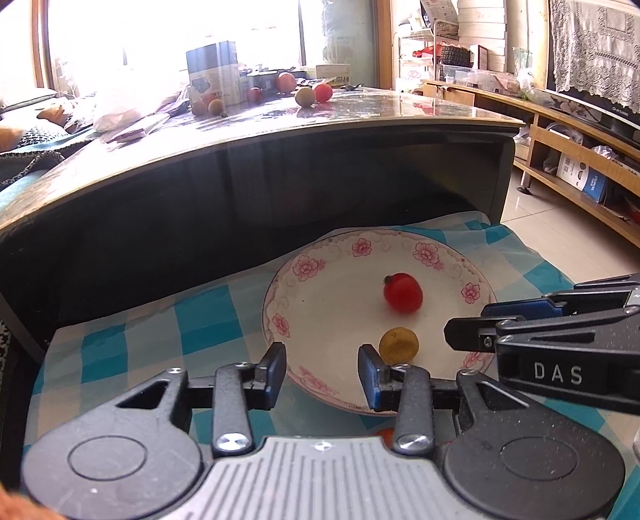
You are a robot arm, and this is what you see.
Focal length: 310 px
Check: the dark table at (278,157) nearer than 0.5 m to camera? Not visible? Then just say "skip".
yes
For the plate at (278,322) and point (143,300), which is farther from the camera? Answer in a sentence. Not visible? Then just say "skip".
The farther one is point (143,300).
I wonder if point (281,187) is further away from the camera than point (340,34).
no
Can you tell if point (498,393) is more than 0.1 m away from the camera?
no
